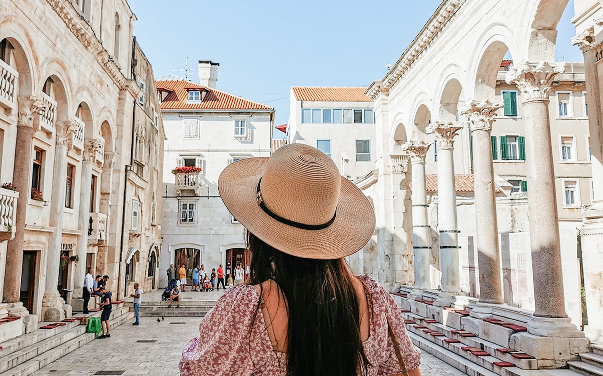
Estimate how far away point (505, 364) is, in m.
8.090
